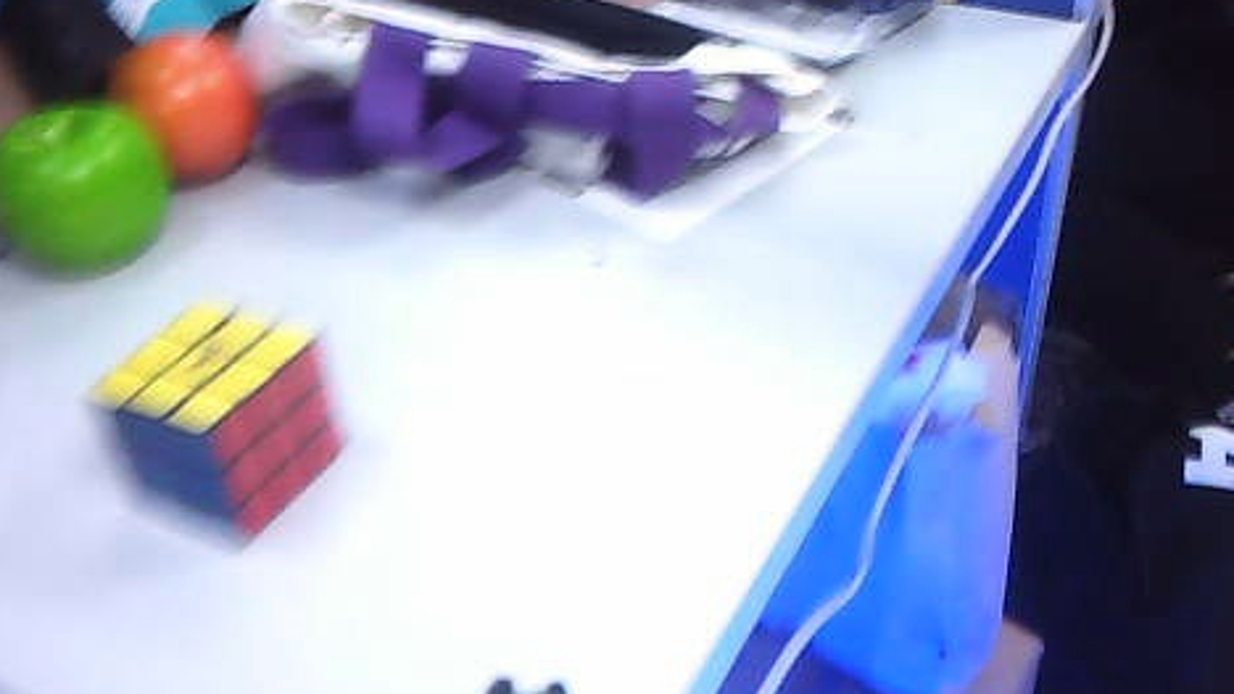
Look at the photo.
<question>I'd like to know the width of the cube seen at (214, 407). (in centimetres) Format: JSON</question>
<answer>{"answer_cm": 8.1}</answer>
